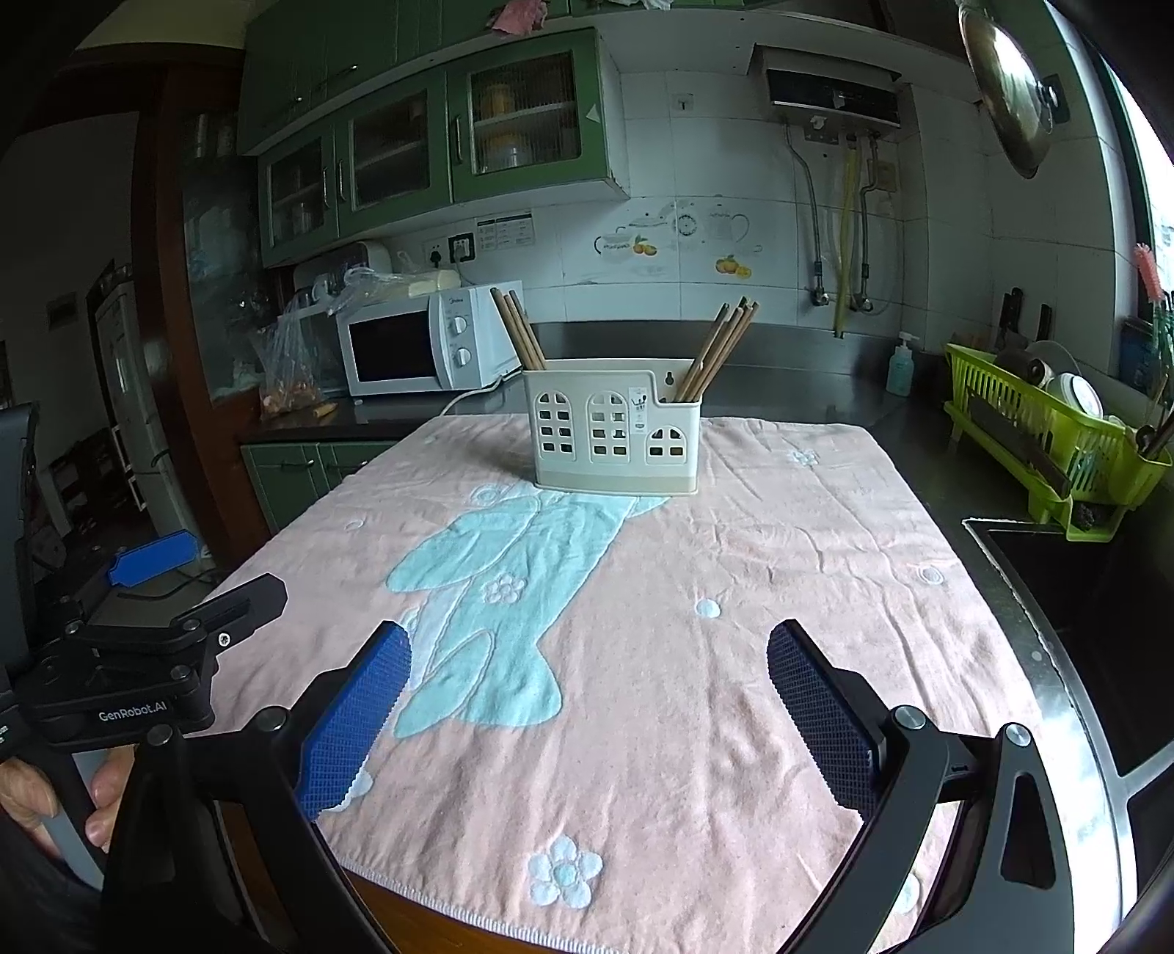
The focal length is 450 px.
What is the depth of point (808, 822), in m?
0.178
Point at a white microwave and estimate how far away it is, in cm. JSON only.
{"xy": [438, 339], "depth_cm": 96.1}
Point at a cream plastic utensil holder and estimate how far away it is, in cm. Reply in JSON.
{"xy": [605, 425], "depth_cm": 48.6}
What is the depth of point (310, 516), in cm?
51.9
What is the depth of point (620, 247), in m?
1.116
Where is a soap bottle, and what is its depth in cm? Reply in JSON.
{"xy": [899, 385], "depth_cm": 92.0}
